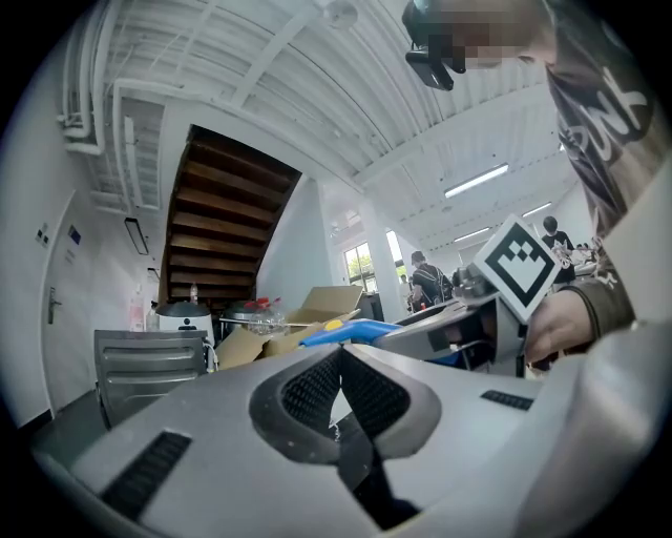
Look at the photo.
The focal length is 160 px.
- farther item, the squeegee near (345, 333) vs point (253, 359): Point (253, 359)
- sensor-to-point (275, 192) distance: 1.79 metres
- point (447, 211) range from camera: 2.61 metres
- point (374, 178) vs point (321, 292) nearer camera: Point (321, 292)
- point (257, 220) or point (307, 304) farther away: Point (257, 220)
